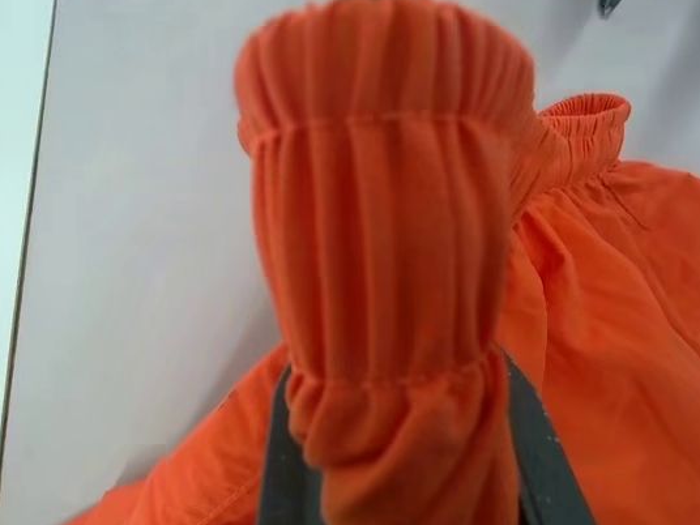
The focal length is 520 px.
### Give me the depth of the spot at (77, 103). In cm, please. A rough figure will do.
Approx. 29 centimetres.

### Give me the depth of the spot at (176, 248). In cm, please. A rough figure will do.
Approx. 27 centimetres.

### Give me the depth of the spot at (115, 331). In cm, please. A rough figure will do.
Approx. 26 centimetres.

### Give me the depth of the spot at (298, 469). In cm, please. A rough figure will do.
Approx. 7 centimetres.

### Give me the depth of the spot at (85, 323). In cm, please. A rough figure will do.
Approx. 26 centimetres.

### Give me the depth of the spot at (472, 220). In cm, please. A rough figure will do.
Approx. 7 centimetres.

